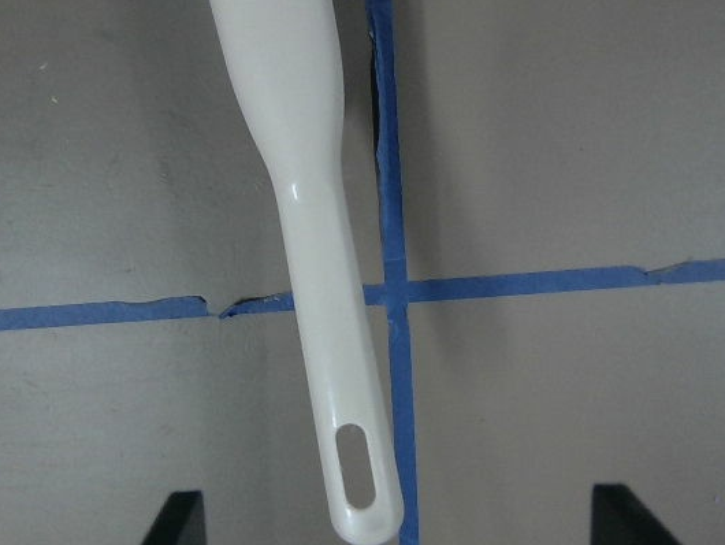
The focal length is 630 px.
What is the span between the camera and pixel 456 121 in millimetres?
259

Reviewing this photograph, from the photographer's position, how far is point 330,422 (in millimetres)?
208

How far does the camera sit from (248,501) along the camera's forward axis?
309 millimetres

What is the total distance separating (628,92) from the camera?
10.14 inches

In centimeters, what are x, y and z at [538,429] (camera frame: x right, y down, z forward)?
(8.3, 7.4, 30.0)

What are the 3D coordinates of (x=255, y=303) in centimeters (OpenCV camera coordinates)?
(-4.8, 1.4, 28.0)

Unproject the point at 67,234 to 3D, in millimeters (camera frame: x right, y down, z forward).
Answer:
(-127, -16, 270)

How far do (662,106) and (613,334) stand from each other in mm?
100

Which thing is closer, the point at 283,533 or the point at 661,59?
the point at 661,59

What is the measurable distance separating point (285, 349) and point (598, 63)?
17.9cm

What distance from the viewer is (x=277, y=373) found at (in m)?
0.29

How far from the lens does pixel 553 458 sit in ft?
1.00

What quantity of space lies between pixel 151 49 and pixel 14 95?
0.196 ft

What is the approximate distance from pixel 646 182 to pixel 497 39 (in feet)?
0.29

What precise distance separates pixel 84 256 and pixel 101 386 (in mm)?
62

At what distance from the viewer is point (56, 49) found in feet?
0.82

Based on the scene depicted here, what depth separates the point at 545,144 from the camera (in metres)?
0.26

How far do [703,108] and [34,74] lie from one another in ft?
0.89

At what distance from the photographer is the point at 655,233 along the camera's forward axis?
10.81 inches

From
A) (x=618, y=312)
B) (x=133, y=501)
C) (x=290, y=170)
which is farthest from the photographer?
(x=133, y=501)

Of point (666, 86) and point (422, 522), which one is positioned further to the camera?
point (422, 522)

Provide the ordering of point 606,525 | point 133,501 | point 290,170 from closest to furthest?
point 606,525 < point 290,170 < point 133,501

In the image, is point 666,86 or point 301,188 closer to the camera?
point 301,188
